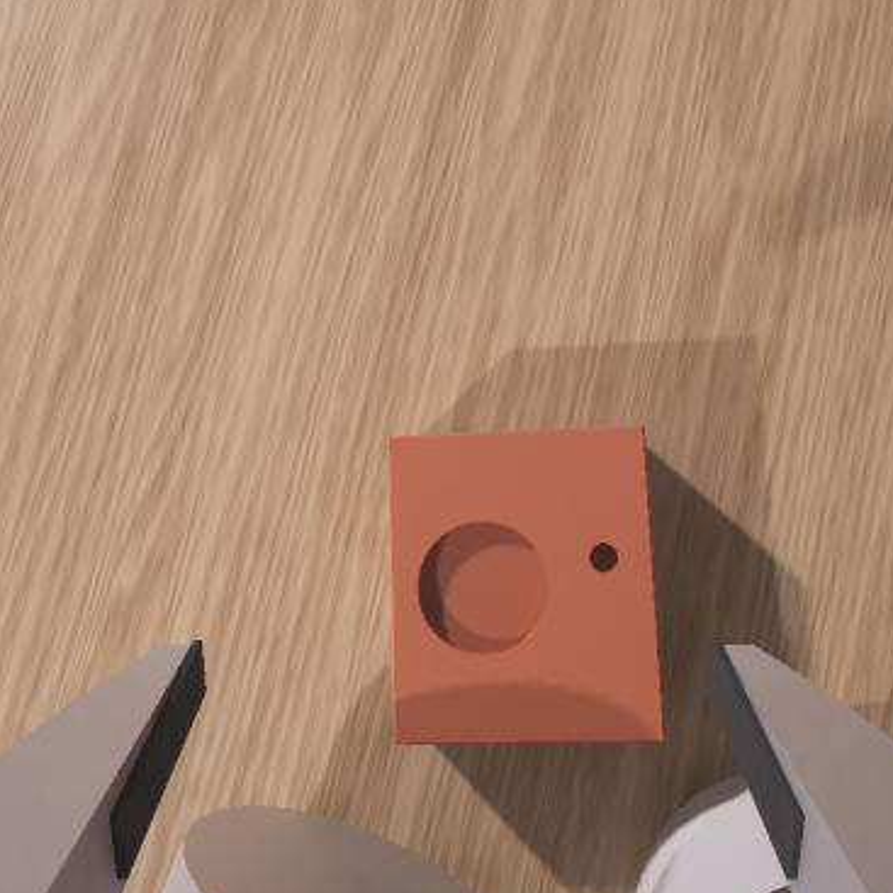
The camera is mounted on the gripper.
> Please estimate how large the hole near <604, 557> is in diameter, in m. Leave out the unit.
0.006
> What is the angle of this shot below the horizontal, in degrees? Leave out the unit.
81
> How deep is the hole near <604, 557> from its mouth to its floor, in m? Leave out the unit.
0.005
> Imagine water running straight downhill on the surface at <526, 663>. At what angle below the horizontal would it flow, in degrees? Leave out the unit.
1
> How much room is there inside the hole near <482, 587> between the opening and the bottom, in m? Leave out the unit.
0.004
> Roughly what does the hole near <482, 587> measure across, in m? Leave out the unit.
0.027
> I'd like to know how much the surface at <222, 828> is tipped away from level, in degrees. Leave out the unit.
90
